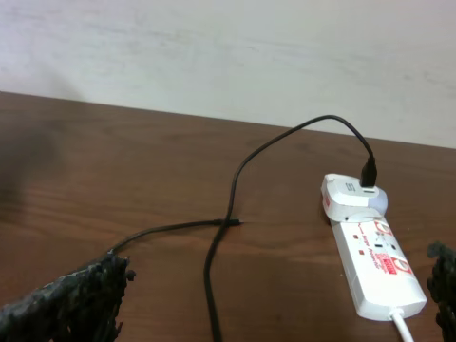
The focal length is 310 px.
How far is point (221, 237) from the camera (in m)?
0.332
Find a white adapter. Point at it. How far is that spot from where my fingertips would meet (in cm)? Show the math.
Where the fingertips would meet: at (271, 282), depth ~ 9.5 cm
White adapter: at (387, 294), depth ~ 26.5 cm
Ahead = object depth - fingertip depth = 26.5 - 9.5 = 17.0 cm
Right of the fingertips ~ 10.0 cm
Down from the fingertips ~ 7.3 cm
Distance = sqrt(ahead**2 + right**2 + down**2) = sqrt(17.0**2 + 10.0**2 + 7.3**2) = 21.0 cm
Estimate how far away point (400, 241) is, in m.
0.362
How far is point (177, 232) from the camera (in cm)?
33.1
